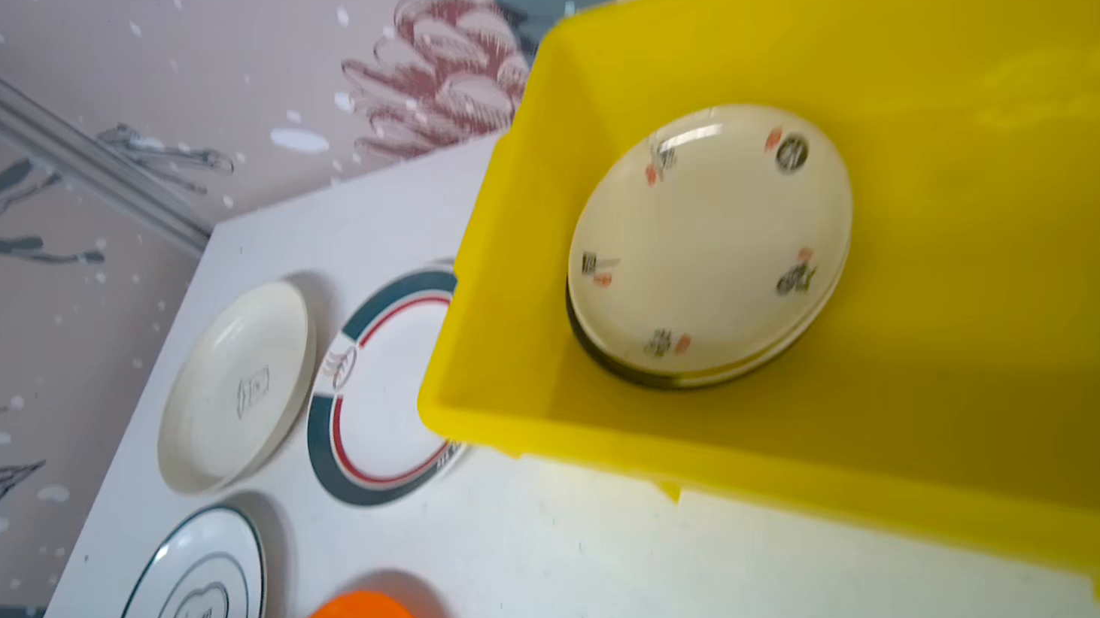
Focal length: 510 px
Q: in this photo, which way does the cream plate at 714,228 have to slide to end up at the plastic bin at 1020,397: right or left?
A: Right
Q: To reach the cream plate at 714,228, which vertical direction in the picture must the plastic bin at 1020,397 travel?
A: Up
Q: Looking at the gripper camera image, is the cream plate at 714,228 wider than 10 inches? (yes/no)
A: No
